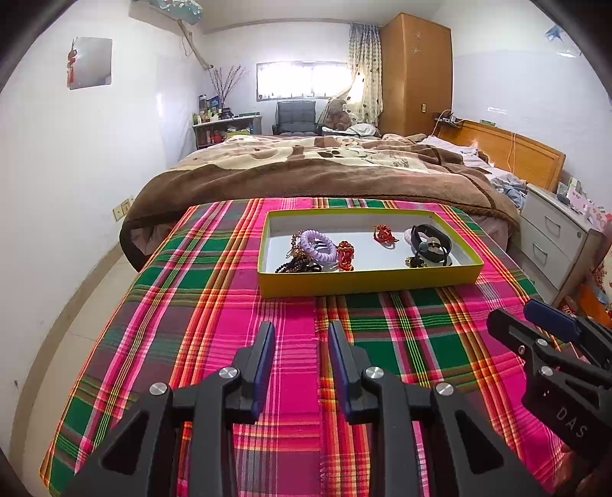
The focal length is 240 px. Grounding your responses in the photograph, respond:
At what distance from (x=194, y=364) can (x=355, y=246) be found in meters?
0.25

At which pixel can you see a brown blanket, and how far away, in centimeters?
[314,172], 81.1 centimeters

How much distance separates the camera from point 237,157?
87.6 centimetres

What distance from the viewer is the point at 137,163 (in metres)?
1.34

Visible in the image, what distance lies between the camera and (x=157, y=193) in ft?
2.27

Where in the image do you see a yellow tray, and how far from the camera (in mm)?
[367, 285], 241 mm

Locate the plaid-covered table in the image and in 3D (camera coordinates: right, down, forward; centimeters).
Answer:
(214, 306), at (-9.4, 4.1, 23.5)

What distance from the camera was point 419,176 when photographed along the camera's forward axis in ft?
2.74

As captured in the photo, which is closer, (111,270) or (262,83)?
(111,270)

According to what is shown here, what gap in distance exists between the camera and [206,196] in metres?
0.70

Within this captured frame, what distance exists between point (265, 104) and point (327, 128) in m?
0.87

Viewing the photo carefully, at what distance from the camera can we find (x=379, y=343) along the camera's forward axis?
19.7 centimetres

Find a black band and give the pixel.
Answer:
(432, 243)

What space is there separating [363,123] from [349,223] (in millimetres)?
2770

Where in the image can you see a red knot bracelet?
(345, 255)

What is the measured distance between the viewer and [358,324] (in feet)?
0.71

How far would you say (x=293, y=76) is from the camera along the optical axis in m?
2.19

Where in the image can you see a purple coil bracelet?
[318, 244]

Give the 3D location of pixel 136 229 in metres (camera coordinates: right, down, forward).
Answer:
(-0.649, -0.148, 0.740)

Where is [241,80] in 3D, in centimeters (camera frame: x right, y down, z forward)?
(-77.1, -231.7, 215.1)

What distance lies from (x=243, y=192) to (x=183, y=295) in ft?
1.82

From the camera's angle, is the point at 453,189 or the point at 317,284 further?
the point at 453,189

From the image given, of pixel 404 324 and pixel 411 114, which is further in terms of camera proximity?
pixel 411 114
